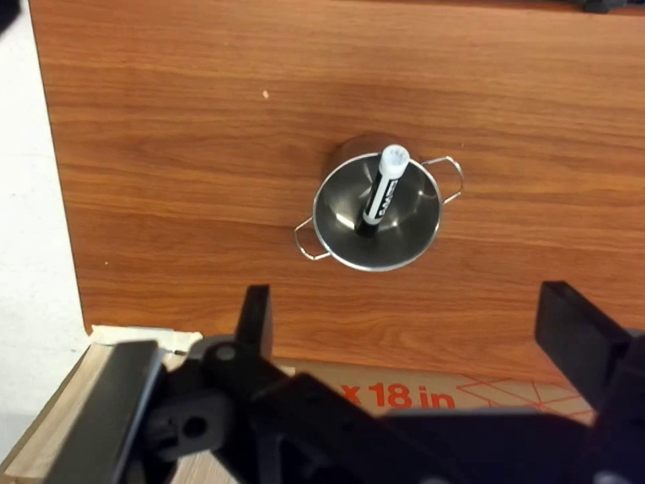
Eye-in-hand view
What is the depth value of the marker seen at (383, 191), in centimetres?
about 35 cm
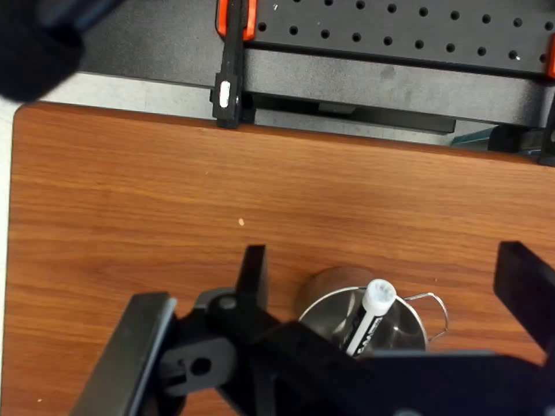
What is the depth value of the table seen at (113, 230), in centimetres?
about 36 cm
